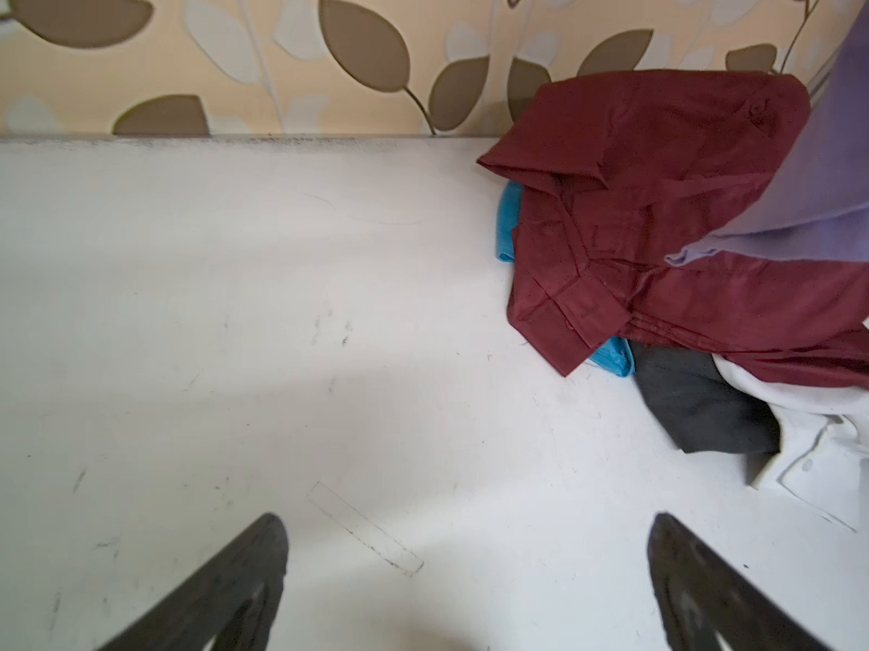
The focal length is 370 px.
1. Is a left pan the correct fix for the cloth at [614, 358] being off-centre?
no
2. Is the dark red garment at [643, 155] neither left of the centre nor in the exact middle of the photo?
yes
